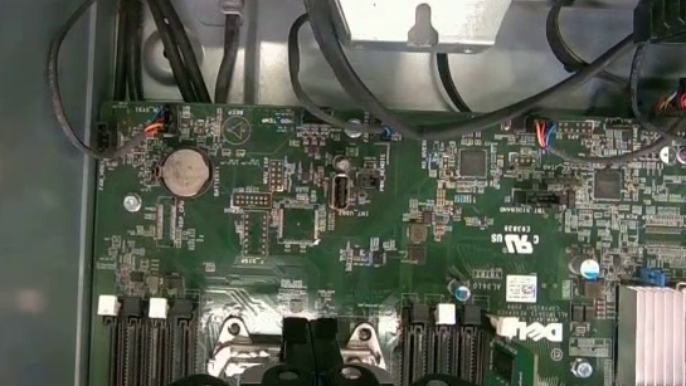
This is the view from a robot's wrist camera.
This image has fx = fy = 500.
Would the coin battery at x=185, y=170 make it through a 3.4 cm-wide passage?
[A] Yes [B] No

A

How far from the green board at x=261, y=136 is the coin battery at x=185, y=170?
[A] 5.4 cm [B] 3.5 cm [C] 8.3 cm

B

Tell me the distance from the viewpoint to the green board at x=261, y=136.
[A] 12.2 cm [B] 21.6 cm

B

